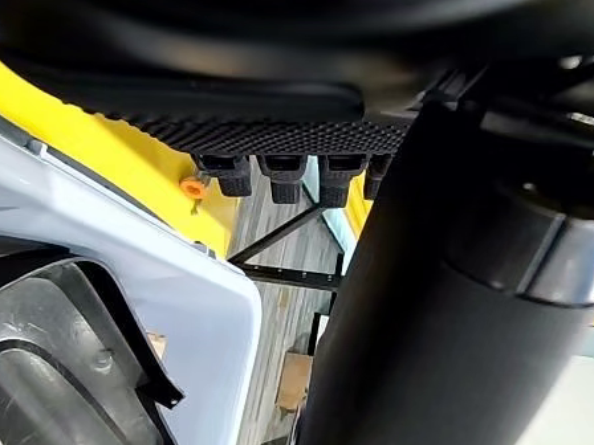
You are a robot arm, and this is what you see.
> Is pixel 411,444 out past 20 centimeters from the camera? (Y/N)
N.
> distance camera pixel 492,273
Approx. 5.9 centimeters.
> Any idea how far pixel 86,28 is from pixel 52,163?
Approx. 17.8 centimeters.
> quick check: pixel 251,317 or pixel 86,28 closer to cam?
Pixel 86,28.
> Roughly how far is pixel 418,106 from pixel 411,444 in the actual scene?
Approx. 6.1 centimeters.
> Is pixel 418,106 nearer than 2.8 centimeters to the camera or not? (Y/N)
N.
